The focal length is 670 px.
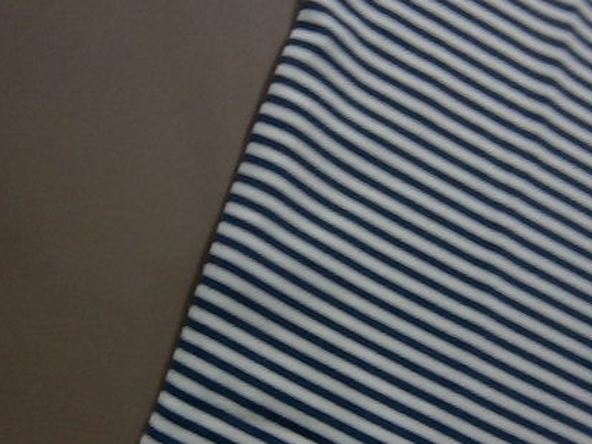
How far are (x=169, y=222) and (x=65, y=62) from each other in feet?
0.185

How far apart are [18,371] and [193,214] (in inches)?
2.67

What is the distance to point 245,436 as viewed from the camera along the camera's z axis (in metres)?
0.206

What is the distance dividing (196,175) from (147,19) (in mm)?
50

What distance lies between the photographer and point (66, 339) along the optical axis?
18.8 centimetres

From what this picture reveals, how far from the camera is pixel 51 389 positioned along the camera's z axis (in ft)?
0.610

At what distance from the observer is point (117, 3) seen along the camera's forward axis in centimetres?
20.0

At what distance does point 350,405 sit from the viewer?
0.218 metres

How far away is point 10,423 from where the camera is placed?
0.598 ft

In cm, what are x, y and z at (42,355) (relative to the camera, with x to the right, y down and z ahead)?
(-7.2, 3.8, 18.6)

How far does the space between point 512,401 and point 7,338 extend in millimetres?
168

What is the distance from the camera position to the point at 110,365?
19.1cm

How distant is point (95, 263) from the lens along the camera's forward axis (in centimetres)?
19.1

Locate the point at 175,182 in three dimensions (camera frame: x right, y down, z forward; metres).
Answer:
(-0.036, -0.012, 0.200)

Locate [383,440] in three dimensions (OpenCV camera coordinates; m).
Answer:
(0.028, 0.071, 0.220)

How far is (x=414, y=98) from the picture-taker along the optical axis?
24.1cm
